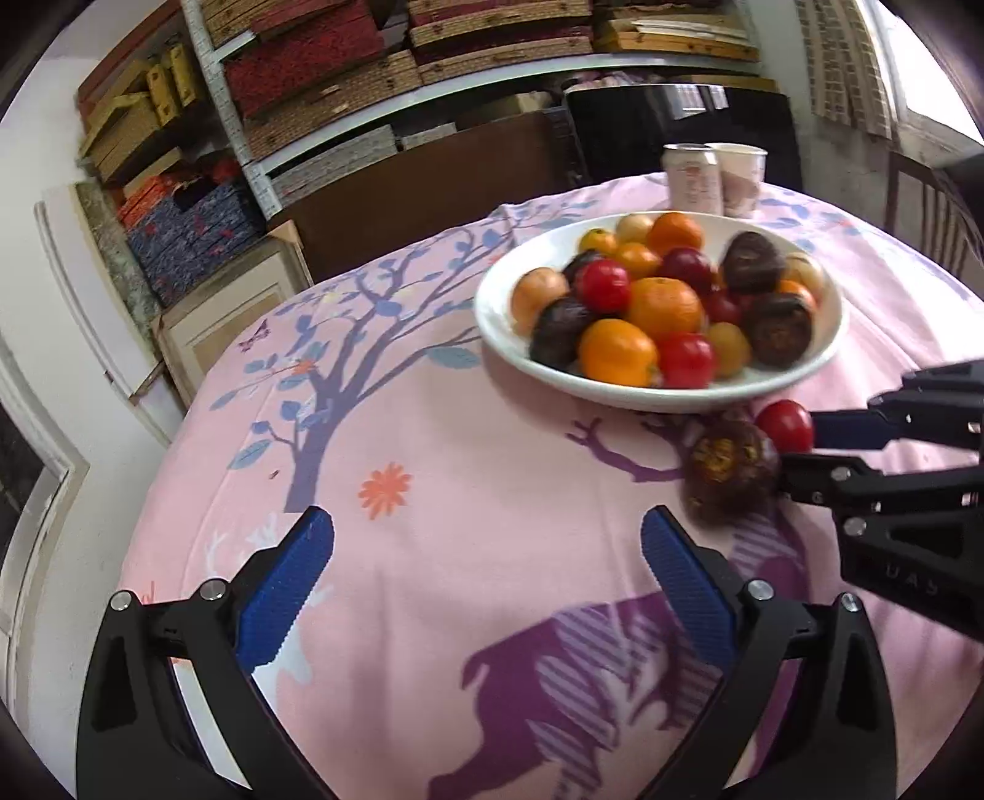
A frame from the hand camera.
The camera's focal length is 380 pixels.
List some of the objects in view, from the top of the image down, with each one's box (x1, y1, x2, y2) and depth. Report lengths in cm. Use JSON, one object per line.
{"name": "woven storage box", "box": [272, 126, 397, 206], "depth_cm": 89.8}
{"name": "paper cup", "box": [708, 143, 768, 218], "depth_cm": 28.0}
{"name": "soda can", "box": [662, 143, 724, 215], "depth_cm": 29.5}
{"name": "white bowl", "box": [475, 214, 847, 413], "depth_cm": 30.6}

